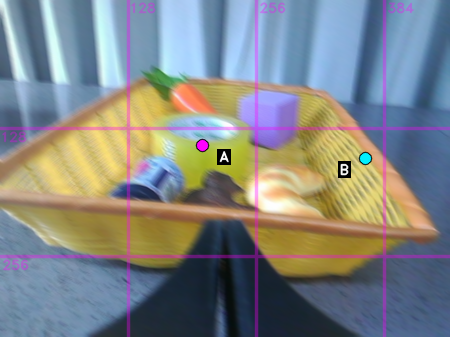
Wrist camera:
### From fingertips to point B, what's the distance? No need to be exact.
230 millimeters

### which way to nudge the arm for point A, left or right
left

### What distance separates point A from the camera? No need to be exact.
338 millimeters

